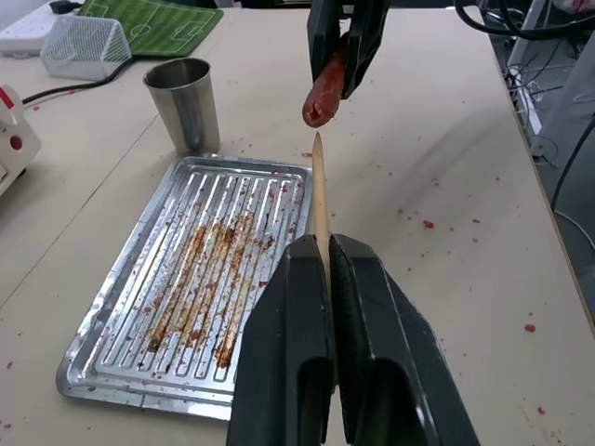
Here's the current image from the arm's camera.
distance from the skewer at (320, 199) to pixel (165, 271) is roughly 19.0 cm
Pixel (110, 46) and the skewer at (320, 199) differ in depth, and the closer of them is the skewer at (320, 199).
Seen from the camera, pixel (452, 357) lies at a depth of 21.5 cm.
The Euclidean distance from pixel (272, 160) to pixel (193, 400) measures 23.1 cm.
Pixel (495, 230) appears at a camera distance of 28.3 cm.
The camera sees pixel (193, 400) at a depth of 20.6 cm.
